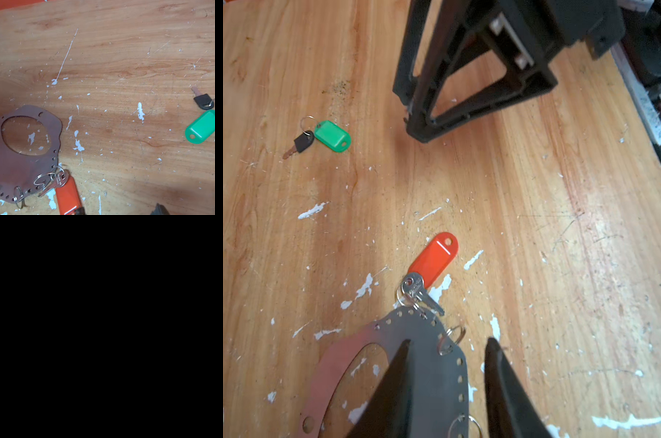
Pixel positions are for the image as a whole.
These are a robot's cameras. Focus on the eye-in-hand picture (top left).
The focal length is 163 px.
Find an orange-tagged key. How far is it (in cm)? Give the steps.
Location: (67, 197)
Opposite edges: (57, 202), (79, 197)
Size in the image = sqrt((79 - 57)^2 + (202 - 197)^2) = 23 px
Physical size ≈ 2.5 cm
Distance from the camera = focal length * physical size / size in the image = 163 * 2.5 / 23 = 17.7 cm
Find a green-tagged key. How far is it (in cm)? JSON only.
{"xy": [204, 127], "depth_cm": 18.1}
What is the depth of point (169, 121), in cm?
20.0
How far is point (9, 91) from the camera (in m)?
0.32
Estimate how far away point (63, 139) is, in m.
0.22
